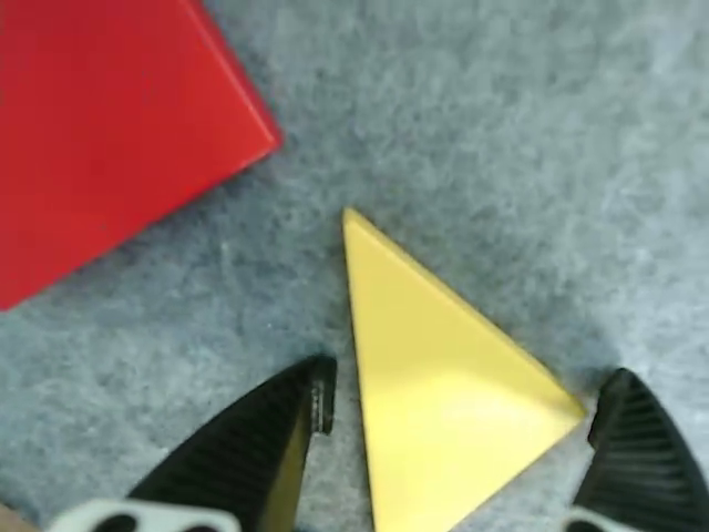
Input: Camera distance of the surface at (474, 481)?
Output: Depth: 11.8 cm.
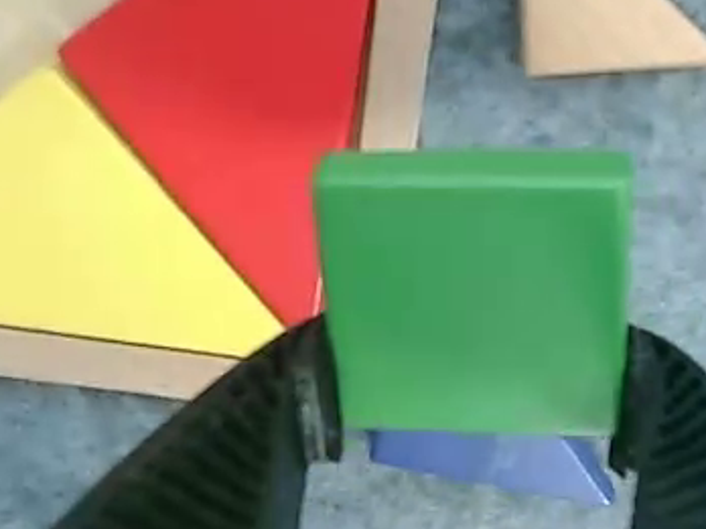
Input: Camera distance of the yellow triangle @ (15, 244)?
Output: Depth: 16.6 cm.
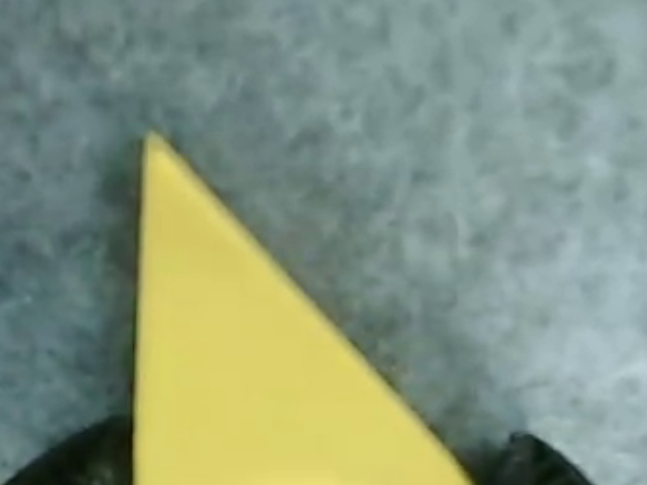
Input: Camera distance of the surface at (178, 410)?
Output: Depth: 10.4 cm.
